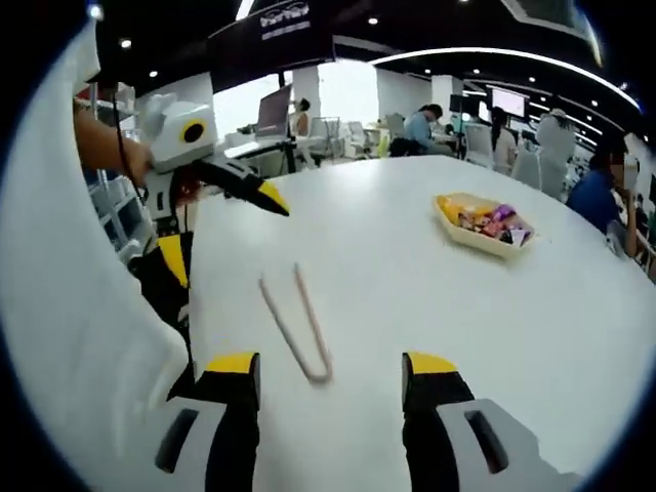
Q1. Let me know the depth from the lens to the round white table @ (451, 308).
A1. 20.0 centimetres from the camera.

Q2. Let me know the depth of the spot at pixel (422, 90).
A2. It's 469.7 centimetres away.

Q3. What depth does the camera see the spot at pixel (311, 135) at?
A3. Roughly 274.5 centimetres from the viewpoint.

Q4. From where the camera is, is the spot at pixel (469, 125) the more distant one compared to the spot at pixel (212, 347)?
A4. Yes.

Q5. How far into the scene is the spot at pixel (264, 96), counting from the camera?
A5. Roughly 82.7 centimetres from the viewpoint.

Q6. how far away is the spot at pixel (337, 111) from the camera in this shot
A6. The spot at pixel (337, 111) sits about 443.2 centimetres away.

